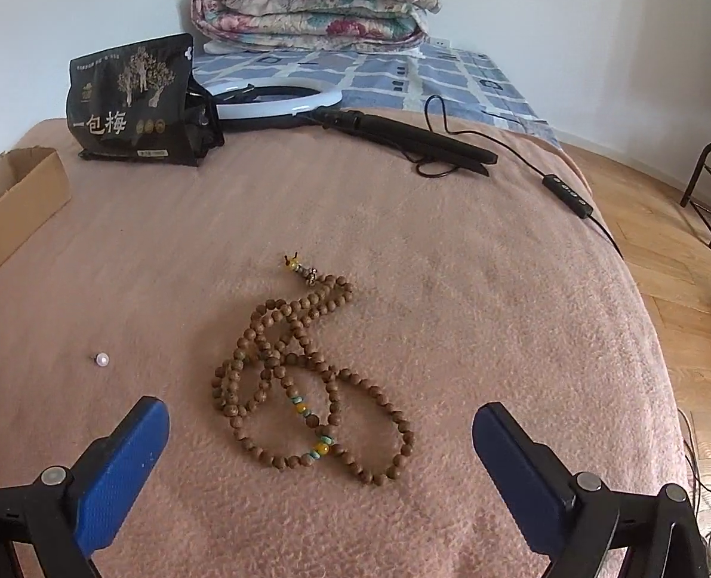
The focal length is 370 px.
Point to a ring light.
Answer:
(279, 101)

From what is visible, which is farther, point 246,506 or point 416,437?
point 416,437

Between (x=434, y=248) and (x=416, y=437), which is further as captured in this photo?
(x=434, y=248)

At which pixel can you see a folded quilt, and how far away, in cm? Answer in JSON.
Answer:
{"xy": [315, 5], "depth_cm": 83.5}

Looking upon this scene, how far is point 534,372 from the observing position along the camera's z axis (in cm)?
20.4

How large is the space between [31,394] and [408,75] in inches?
34.55

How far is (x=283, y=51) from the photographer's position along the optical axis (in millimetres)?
913

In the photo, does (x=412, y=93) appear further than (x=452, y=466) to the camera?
Yes

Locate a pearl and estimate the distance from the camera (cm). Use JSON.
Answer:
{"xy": [101, 359], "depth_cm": 18.4}

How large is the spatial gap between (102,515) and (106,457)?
0.052 feet

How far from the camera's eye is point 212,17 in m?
0.84

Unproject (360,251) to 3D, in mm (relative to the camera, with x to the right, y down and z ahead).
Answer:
(4, -27, 270)

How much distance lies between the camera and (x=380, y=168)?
0.37 meters

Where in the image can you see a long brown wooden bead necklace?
[309, 374]

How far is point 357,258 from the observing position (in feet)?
0.87

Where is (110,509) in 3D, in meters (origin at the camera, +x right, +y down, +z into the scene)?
(-0.055, 0.051, 0.059)

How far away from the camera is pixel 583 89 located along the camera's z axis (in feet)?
3.97

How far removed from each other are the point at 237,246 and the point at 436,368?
0.17 m

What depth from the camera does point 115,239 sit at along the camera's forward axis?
0.27m

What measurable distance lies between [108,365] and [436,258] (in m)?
0.24

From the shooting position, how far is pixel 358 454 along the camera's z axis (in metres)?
0.17
